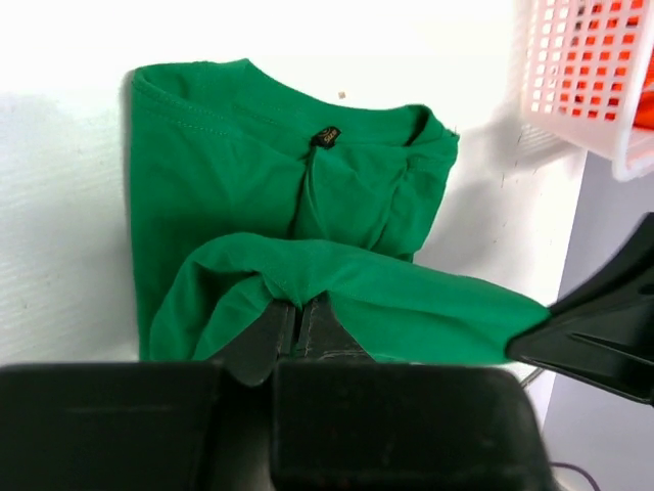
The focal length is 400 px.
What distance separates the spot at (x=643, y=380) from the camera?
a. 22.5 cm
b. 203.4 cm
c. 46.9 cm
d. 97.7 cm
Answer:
a
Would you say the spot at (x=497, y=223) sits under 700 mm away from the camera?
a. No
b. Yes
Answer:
b
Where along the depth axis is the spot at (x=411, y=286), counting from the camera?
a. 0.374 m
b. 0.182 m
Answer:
b
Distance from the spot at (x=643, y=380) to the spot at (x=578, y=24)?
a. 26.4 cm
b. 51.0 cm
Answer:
a
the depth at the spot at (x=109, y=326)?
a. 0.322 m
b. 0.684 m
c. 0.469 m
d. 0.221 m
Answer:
d
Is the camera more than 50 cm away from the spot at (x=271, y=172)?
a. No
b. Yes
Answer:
a
